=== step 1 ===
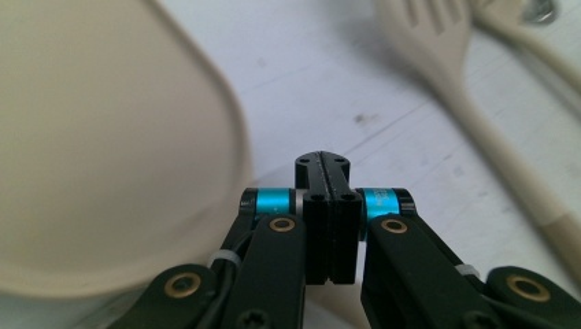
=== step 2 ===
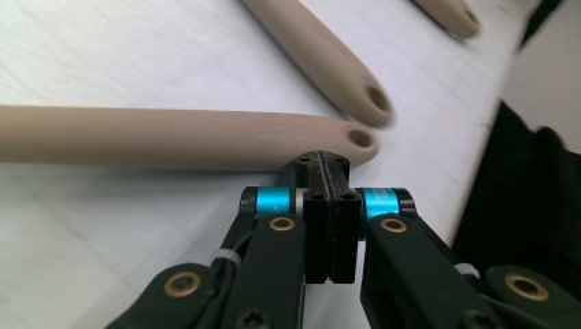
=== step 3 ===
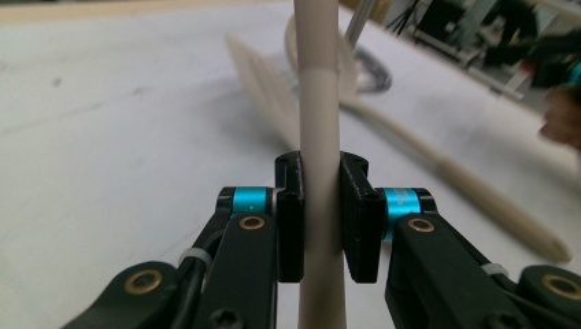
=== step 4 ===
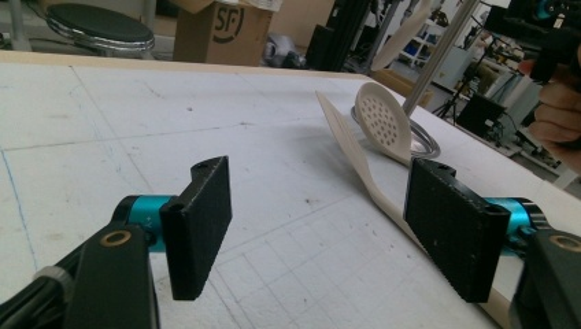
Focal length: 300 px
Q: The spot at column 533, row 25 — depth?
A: 25.5 cm from the camera.
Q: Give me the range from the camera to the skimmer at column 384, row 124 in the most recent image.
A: The skimmer at column 384, row 124 in the most recent image sits about 39.1 cm away.
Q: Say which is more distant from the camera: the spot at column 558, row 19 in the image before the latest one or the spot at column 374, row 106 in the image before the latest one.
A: The spot at column 558, row 19 in the image before the latest one, I'd say.
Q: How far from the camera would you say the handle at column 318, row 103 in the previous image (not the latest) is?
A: 8.9 cm, roughly.
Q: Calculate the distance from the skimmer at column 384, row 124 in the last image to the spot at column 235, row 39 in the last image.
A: Estimated: 159.9 cm.
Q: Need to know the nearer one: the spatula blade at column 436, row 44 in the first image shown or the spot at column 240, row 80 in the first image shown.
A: That would be the spot at column 240, row 80 in the first image shown.
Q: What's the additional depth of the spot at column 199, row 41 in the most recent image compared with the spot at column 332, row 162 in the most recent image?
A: The spot at column 199, row 41 in the most recent image is farther by 135.2 cm.
